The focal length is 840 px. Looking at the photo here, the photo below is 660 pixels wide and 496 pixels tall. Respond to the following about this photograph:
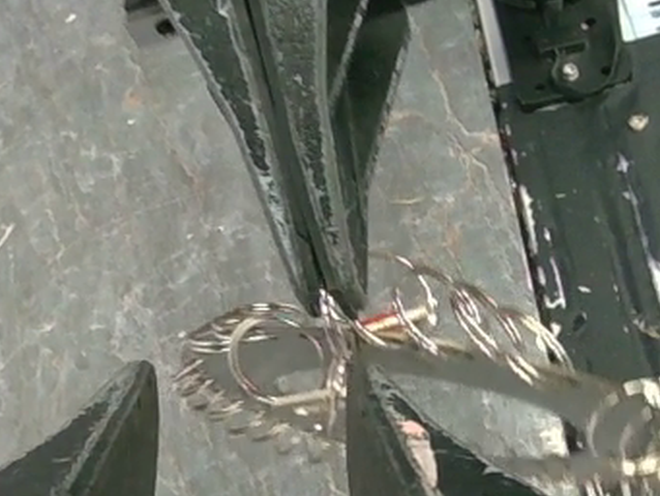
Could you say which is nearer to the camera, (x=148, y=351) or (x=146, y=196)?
(x=148, y=351)

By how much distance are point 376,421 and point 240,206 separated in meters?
0.47

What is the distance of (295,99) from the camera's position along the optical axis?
0.15 metres

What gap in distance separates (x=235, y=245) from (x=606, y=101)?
0.25 meters

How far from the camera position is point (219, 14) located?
152mm

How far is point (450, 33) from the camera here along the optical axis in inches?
23.42

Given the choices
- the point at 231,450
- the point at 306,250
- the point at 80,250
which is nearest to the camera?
the point at 306,250

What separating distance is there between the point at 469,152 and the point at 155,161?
231 millimetres

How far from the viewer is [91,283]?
1.928 ft

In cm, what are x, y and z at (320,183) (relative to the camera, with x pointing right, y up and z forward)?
(-0.2, 1.2, 15.6)

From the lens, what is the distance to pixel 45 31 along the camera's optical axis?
28.36 inches

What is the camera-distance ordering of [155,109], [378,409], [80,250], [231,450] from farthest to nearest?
[155,109], [80,250], [231,450], [378,409]

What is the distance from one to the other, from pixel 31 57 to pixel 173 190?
219mm

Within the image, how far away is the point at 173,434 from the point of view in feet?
1.71

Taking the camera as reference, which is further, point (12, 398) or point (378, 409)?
point (12, 398)

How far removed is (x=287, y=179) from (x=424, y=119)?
1.392ft

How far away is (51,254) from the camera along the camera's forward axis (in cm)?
61.1

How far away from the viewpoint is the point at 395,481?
9.3 cm

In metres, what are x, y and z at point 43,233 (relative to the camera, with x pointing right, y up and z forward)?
(-0.219, 0.011, 0.621)

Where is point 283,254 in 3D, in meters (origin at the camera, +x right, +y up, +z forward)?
(-0.009, -0.001, 0.161)

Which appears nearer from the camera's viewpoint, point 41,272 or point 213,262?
point 213,262

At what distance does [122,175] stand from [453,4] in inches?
10.63

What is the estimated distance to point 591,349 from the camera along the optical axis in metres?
0.47
